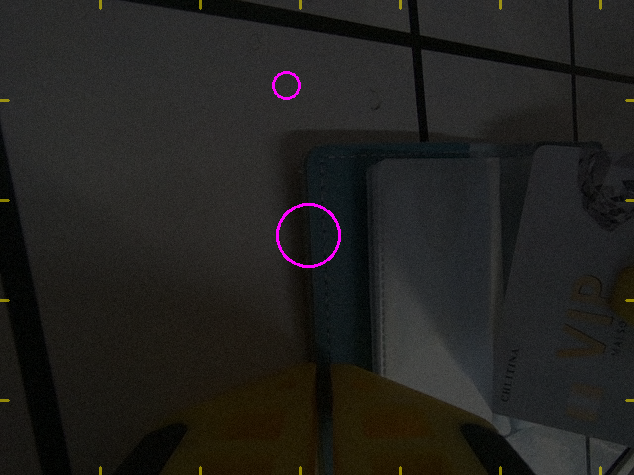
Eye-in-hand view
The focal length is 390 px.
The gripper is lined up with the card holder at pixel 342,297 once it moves 5 millimetres right and 19 millimetres up.
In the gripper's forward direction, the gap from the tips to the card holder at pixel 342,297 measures 8 millimetres.
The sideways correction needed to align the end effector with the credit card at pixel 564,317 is 74 millimetres right.
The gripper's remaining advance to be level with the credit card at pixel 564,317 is 27 millimetres.
